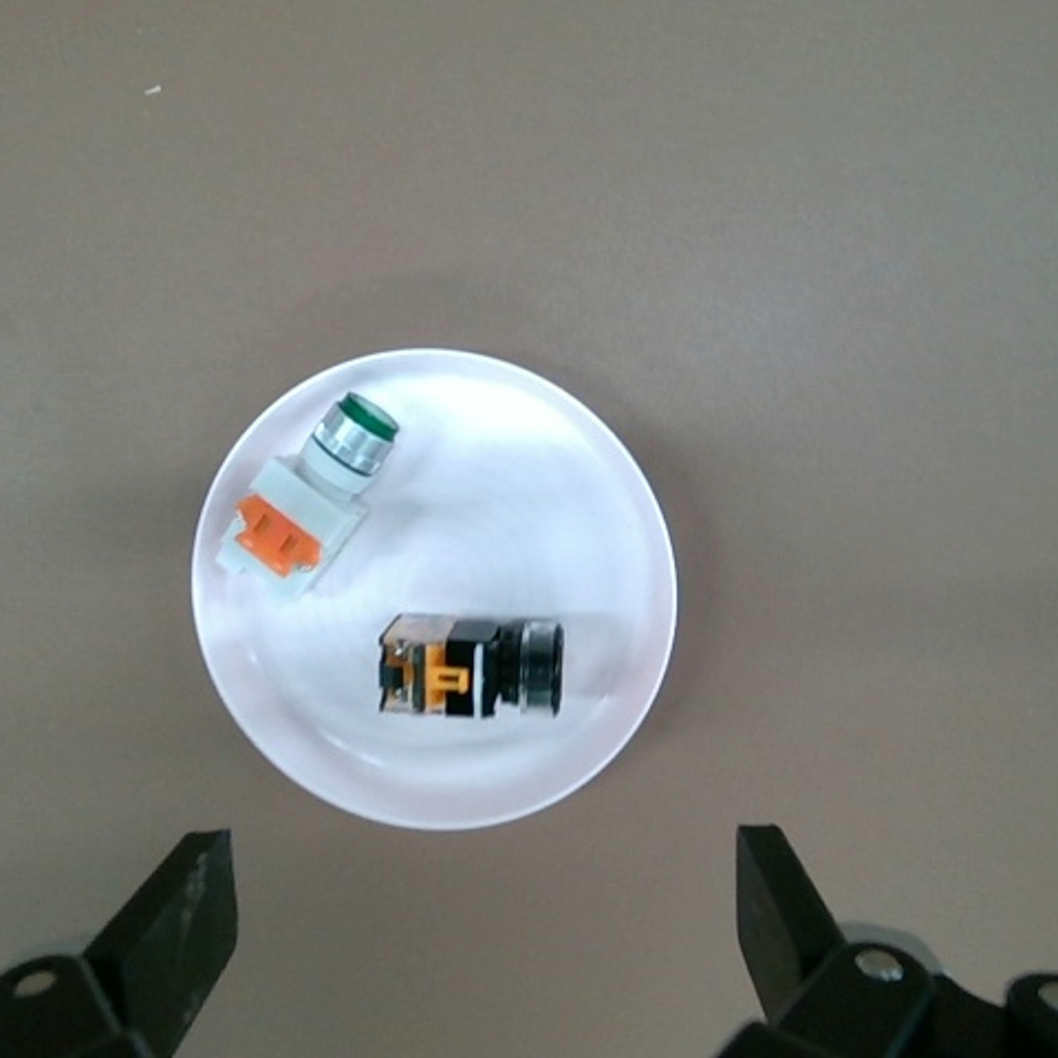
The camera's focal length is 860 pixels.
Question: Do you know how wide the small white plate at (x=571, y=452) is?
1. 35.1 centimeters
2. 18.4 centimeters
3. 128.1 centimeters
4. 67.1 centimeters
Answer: 2

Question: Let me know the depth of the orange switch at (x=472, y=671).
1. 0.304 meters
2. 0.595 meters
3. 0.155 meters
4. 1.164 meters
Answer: 1

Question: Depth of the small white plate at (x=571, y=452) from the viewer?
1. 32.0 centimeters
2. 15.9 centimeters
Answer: 1

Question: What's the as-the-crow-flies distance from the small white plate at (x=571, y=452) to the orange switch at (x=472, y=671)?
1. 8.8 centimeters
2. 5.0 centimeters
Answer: 1

